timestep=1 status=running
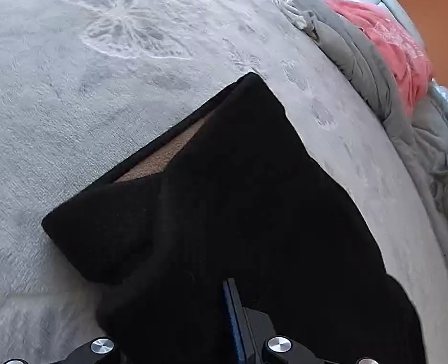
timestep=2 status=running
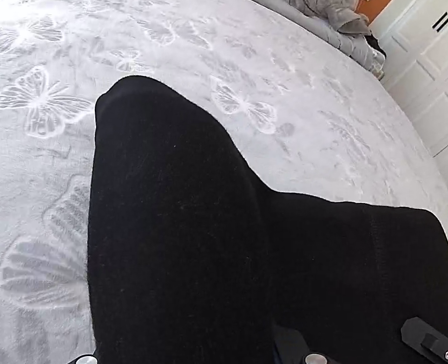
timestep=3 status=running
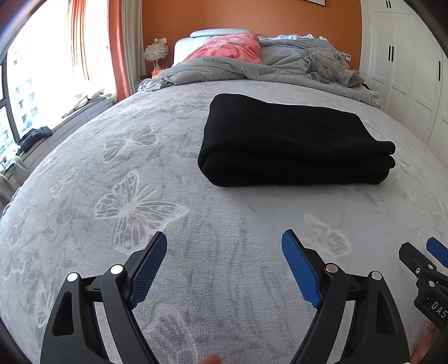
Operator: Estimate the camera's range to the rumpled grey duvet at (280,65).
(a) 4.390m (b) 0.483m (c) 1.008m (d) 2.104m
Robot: c
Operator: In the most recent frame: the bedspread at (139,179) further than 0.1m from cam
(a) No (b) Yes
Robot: b
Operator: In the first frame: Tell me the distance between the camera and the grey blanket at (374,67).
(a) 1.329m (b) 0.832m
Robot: b
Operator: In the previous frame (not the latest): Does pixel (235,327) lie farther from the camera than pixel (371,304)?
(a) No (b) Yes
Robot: a
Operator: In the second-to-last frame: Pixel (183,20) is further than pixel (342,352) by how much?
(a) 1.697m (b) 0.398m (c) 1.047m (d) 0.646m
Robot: b
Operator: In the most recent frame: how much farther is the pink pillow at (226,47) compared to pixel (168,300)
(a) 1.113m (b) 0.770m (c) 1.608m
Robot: b
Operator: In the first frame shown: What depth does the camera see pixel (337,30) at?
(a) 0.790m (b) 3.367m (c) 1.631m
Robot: a
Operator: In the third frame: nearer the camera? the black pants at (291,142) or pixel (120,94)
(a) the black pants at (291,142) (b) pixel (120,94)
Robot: a
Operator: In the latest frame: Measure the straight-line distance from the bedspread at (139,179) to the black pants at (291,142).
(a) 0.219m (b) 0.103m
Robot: a
